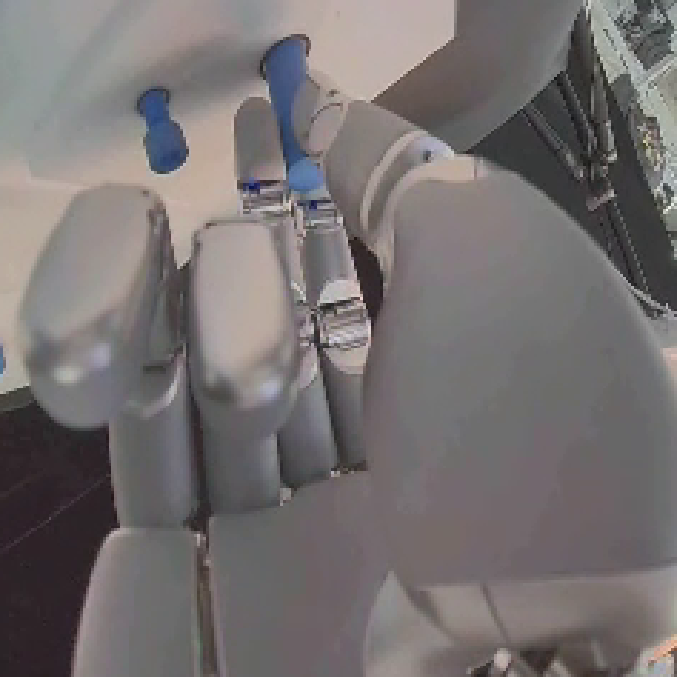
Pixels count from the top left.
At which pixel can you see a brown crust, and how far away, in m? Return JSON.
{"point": null, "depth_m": null}

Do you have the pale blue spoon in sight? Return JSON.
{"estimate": false}

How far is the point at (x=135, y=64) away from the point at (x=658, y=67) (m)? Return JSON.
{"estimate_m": 3.834}

